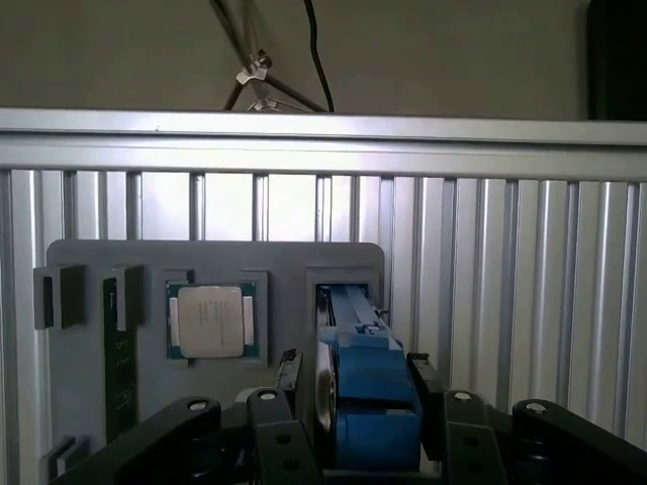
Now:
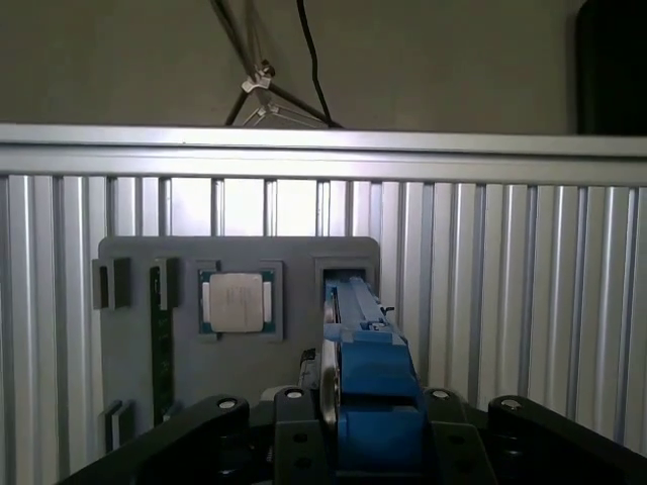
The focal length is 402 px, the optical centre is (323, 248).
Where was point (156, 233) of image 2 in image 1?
[123, 238]
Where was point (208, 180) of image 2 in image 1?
[186, 175]
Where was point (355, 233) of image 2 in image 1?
[361, 239]
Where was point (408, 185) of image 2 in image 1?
[425, 181]
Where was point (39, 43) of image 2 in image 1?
[26, 36]
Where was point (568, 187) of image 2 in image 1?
[614, 183]
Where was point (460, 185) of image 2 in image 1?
[487, 181]
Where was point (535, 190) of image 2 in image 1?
[573, 186]
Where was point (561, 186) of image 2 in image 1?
[606, 182]
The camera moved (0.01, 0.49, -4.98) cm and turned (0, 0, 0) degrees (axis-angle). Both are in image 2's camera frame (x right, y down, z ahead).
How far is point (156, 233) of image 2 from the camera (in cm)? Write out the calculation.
In image 1: (123, 238)
Lens distortion: small
With the camera's turn undone = (123, 238) rotated by (0, 0, 0) degrees = (123, 238)
Shift in x = 123 - 156 = -33 px
Pixels from centre = 123 - 323 = -200 px
Depth = (focal length * move right - pixels from centre * move ahead) / shift = (402 * 0.01 - (-200) * (-4.98)) / (-33) = (4.02 - 996) / (-33) = -991.98 / (-33) = 30.1 cm
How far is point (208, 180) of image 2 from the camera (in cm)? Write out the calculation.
In image 1: (186, 175)
Lens distortion: small
With the camera's turn undone = (186, 175) rotated by (0, 0, 0) degrees = (186, 175)
Shift in x = 186 - 208 = -22 px
Pixels from centre = 186 - 323 = -137 px
Depth = (focal length * move right - pixels from centre * move ahead) / shift = (402 * 0.01 - (-137) * (-4.98)) / (-22) = (4.02 - 682.26) / (-22) = -678.24 / (-22) = 30.8 cm
